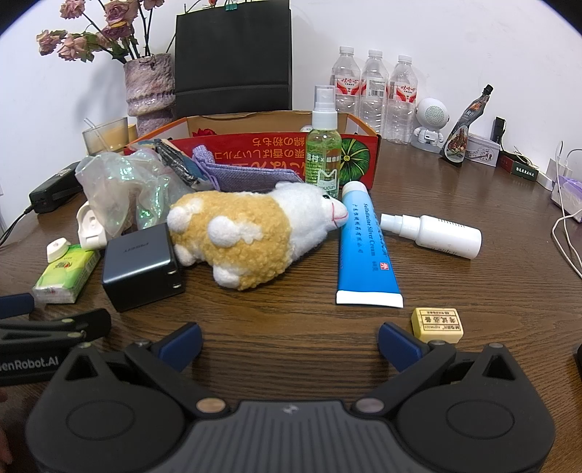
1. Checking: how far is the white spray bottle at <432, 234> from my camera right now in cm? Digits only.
20.8
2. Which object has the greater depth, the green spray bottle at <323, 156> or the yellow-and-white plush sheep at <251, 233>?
green spray bottle
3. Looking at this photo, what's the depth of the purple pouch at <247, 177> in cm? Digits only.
22.9
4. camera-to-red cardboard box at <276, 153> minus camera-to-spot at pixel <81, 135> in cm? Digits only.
-33.3
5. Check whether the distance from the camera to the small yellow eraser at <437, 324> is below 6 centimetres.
Nope.
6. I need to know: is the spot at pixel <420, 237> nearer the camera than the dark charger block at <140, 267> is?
Nope.
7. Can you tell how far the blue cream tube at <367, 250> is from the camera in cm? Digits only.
19.5
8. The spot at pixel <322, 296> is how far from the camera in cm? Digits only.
17.9
